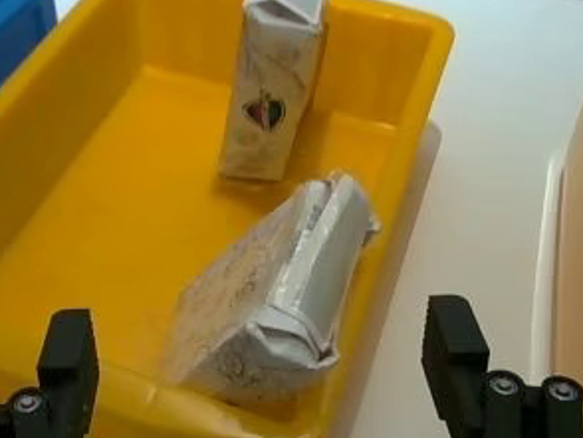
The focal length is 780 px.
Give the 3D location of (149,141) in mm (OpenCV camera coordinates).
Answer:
(-76, -41, 413)

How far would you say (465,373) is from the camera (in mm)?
168

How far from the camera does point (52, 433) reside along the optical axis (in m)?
0.15

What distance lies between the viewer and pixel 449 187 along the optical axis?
412 mm

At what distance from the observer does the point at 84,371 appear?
0.16 meters

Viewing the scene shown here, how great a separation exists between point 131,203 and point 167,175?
0.03m

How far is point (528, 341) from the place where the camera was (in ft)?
1.16

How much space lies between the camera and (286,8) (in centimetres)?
32.5

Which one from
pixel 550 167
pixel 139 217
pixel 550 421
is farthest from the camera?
pixel 550 167

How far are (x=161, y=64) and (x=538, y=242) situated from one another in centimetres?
22.8

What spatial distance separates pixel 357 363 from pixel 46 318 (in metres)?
0.14

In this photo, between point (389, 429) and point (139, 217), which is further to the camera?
point (139, 217)

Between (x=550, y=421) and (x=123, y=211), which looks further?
(x=123, y=211)

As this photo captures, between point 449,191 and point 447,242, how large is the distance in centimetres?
3.4

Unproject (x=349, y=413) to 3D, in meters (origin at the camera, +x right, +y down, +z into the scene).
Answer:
(0.024, 0.080, 0.326)

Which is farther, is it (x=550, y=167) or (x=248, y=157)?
(x=550, y=167)

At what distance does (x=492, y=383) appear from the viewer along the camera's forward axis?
0.16m

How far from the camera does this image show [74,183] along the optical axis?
389 mm

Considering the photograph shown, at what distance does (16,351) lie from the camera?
0.839 feet

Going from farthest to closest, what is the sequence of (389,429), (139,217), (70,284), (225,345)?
(139,217)
(70,284)
(389,429)
(225,345)

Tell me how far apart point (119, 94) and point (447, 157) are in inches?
7.19

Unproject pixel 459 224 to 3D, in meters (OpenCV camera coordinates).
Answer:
(0.082, 0.003, 0.395)

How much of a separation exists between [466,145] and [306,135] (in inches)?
3.48
